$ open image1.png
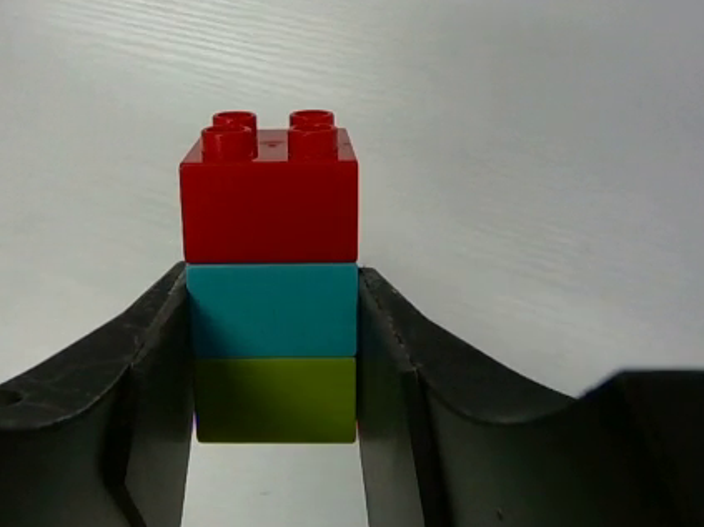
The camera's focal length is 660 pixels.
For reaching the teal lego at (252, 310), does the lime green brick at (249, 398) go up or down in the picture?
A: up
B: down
A: up
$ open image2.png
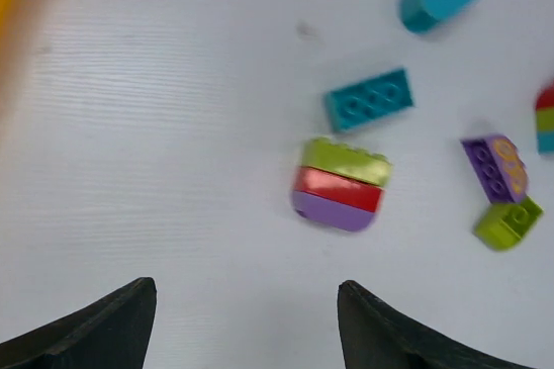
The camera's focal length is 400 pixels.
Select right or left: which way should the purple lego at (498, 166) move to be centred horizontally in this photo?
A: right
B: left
B: left
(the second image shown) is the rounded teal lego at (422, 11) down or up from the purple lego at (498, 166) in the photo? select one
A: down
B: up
B: up
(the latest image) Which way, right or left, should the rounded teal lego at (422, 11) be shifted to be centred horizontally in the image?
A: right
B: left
B: left
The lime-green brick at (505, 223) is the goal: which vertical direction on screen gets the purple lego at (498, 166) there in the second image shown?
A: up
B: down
B: down
